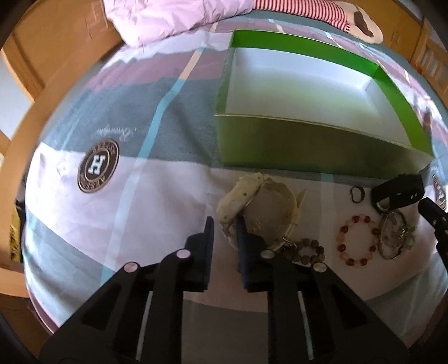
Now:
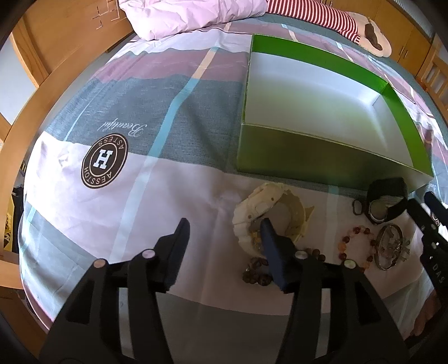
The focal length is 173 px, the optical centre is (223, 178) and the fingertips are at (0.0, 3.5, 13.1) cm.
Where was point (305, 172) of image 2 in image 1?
[294, 160]
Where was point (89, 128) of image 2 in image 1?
[83, 136]
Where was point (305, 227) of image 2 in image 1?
[297, 216]
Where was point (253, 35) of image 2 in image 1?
[234, 31]
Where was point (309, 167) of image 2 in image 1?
[296, 155]
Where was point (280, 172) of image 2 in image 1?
[269, 163]
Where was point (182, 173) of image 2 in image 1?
[169, 172]
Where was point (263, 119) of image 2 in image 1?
[240, 109]
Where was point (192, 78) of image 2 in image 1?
[178, 80]
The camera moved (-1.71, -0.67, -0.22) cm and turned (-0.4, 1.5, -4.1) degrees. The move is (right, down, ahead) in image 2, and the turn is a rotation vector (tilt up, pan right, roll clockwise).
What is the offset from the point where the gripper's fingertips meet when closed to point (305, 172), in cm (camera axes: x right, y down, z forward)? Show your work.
Same point in image 1: (294, 160)
Lens distortion: too large to triangulate
Depth ≈ 15.2 cm
Right of the camera ≈ 7.8 cm
Down from the camera ≈ -0.6 cm
Offset = (right, down, depth) − fingertips = (7.8, -0.6, 15.2) − (0.0, 3.5, 13.1) = (7.8, -4.1, 2.1) cm
If I closed now, would that point be between the fingertips? no
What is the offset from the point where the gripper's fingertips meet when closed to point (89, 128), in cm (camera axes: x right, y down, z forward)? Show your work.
Same point in image 1: (83, 136)
Lens distortion: too large to triangulate
Depth ≈ 20.8 cm
Right of the camera ≈ -21.9 cm
Down from the camera ≈ -8.1 cm
Offset = (right, down, depth) − fingertips = (-21.9, -8.1, 20.8) − (0.0, 3.5, 13.1) = (-21.9, -11.6, 7.7) cm
If I closed now, would that point be between the fingertips? no
